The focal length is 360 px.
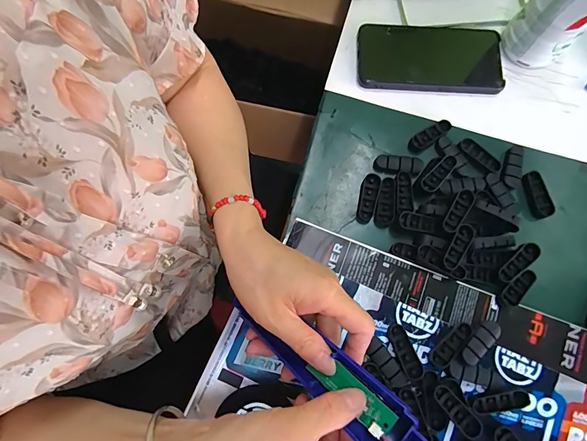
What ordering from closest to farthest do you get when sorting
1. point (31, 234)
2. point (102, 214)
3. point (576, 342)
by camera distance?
point (31, 234)
point (102, 214)
point (576, 342)

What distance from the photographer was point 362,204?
0.368m

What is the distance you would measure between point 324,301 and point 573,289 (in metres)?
0.268

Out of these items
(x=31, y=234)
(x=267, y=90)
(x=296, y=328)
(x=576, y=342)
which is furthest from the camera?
(x=267, y=90)

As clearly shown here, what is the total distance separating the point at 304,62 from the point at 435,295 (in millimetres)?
991

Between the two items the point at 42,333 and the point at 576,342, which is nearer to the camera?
the point at 42,333

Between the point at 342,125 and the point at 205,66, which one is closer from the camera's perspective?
the point at 205,66

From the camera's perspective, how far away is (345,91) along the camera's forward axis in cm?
39.9

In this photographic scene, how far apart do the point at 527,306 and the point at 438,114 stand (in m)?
0.222

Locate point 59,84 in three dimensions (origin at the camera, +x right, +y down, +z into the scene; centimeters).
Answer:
(-12.4, -7.2, 19.3)

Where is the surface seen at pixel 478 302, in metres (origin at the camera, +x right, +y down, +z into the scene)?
(0.177, 0.079, 0.348)

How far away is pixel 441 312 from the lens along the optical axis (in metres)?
0.340

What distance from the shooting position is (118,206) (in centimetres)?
23.7

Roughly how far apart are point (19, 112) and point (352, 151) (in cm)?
28.7

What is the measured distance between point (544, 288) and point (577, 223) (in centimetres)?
8.3

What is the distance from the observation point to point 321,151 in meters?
0.387

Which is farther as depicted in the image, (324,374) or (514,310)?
(514,310)

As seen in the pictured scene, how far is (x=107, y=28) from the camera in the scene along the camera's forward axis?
8.59 inches

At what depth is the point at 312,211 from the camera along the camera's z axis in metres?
0.367

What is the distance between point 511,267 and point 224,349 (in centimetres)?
27.5

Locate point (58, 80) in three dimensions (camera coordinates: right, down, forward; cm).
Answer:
(-12.4, -7.4, 19.2)

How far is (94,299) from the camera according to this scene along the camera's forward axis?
230 mm

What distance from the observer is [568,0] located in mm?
327
